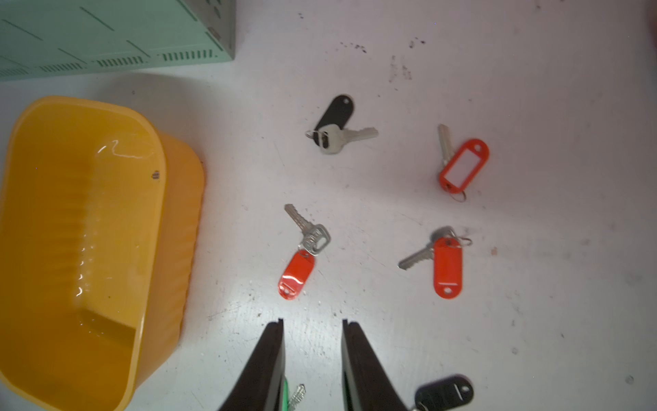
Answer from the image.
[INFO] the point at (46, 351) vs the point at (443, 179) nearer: the point at (443, 179)
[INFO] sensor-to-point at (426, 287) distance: 0.203 m
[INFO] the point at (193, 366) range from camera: 0.245 m
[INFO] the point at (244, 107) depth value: 0.235 m
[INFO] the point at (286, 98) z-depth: 0.227 m
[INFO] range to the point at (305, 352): 0.223 m
